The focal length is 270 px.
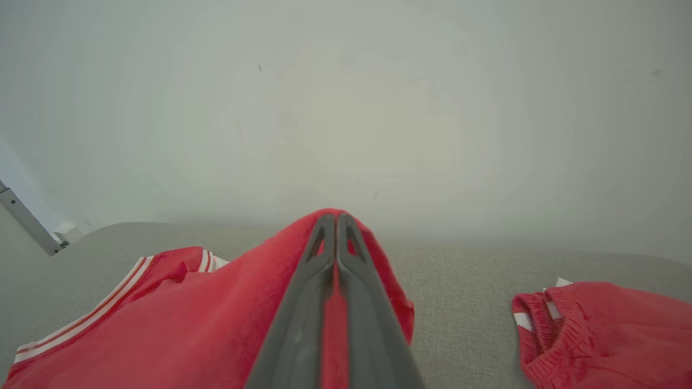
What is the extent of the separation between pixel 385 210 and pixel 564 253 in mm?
274

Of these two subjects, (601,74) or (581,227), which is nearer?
(601,74)

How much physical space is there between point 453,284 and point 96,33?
26.59 inches

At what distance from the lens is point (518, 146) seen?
0.395 m

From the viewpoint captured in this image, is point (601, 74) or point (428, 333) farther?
point (601, 74)

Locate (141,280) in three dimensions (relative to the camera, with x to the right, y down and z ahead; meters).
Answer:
(-0.236, 0.102, 0.304)

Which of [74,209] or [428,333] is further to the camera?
[74,209]

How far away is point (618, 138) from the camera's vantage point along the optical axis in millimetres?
355

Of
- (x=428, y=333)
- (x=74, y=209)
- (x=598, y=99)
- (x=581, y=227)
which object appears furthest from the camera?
(x=74, y=209)

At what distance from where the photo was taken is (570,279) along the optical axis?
0.288 m

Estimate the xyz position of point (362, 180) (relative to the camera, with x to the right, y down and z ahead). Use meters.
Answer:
(0.033, -0.023, 0.485)

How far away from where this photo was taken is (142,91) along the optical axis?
18.63 inches

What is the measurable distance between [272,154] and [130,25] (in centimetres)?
30.6

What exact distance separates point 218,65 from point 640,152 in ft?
2.108

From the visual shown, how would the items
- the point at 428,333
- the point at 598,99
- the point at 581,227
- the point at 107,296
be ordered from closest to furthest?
the point at 428,333, the point at 107,296, the point at 598,99, the point at 581,227

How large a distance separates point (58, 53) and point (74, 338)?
1.776 feet

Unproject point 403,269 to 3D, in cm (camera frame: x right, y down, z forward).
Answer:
(6.9, 8.9, 31.0)

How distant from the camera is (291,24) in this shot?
0.368m

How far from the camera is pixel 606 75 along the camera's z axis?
32.0 centimetres

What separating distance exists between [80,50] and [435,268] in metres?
0.694

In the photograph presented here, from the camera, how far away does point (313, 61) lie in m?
0.389

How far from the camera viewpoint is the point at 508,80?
351 mm

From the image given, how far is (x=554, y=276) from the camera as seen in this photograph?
292 millimetres
